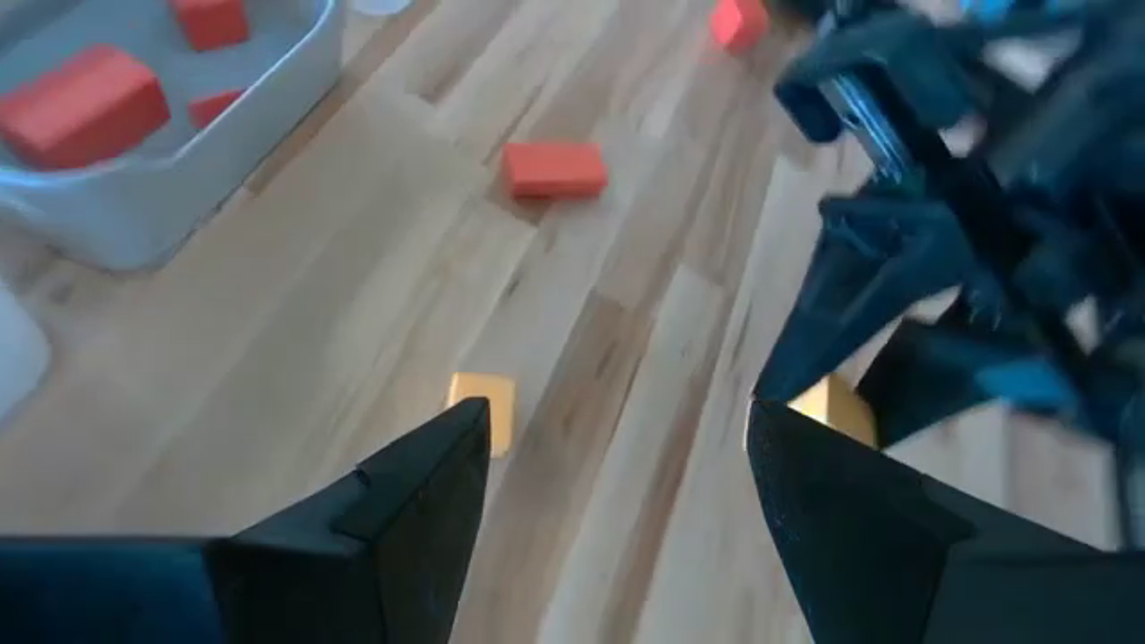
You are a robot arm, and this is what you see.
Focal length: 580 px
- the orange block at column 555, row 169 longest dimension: 6.3 cm
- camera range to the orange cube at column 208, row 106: 26.6 cm
